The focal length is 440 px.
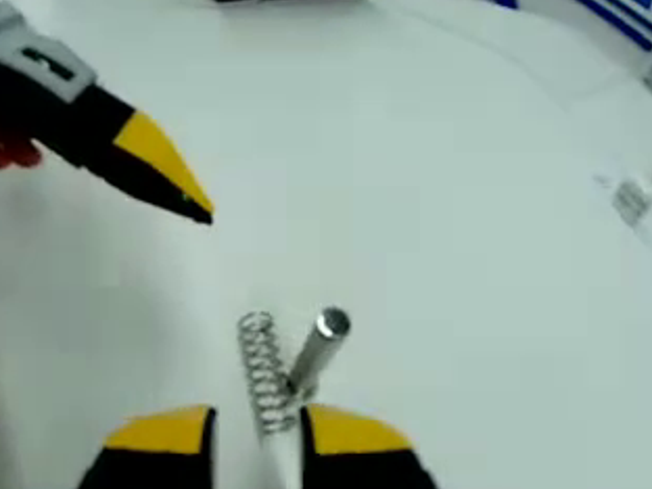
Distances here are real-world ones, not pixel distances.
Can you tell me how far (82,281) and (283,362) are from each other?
102 mm

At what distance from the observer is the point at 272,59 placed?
1.199 feet

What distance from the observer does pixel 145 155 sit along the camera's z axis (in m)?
0.14

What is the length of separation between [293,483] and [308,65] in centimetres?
33.2

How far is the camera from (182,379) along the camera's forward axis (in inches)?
6.75

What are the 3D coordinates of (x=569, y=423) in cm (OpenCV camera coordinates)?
(13.4, 9.8, 19.9)

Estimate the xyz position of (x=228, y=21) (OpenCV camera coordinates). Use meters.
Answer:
(-0.096, -0.230, 0.404)

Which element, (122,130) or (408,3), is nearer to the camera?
(122,130)

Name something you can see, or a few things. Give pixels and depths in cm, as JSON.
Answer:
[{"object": "spring", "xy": [258, 362], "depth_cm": 18.4}]

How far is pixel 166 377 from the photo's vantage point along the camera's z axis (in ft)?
0.56

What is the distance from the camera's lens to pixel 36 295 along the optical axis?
6.81 inches

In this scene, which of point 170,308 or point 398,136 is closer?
point 170,308

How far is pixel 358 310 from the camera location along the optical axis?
217mm

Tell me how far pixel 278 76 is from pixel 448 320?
0.24 meters

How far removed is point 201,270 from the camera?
0.21 metres

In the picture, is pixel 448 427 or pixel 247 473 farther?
pixel 448 427

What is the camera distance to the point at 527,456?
0.18 metres

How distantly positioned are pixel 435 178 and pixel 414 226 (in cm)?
5.6
